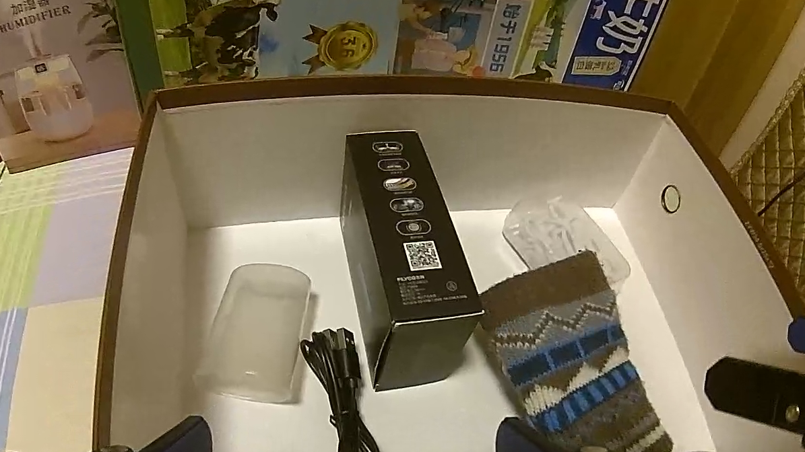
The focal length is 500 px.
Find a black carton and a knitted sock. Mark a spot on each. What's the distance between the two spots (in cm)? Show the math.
Black carton: at (418, 301), depth ≈ 22.3 cm
Knitted sock: at (556, 340), depth ≈ 25.4 cm
Offset in the image plane ≈ 8.3 cm
Depth offset = 25.4 - 22.3 = 3.1 cm
Distance = √(offset in the image plane² + depth offset²) = √(8.3² + 3.1²) = 8.9 cm
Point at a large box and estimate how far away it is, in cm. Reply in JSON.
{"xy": [29, 15], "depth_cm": 24.9}
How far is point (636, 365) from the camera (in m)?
0.30
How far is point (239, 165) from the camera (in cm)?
29.3
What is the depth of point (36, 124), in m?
0.33
